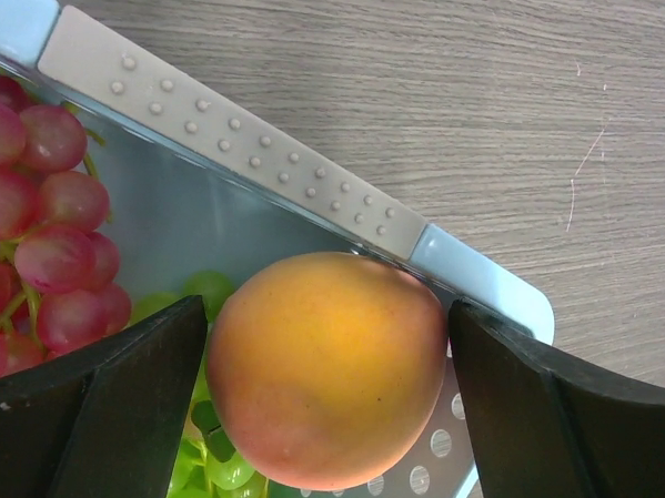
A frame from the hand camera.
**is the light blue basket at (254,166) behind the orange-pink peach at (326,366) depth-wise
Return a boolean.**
False

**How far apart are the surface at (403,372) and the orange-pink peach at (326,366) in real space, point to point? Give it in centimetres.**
2 cm.

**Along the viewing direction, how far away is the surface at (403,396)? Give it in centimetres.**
11 cm.

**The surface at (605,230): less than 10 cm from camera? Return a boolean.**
False

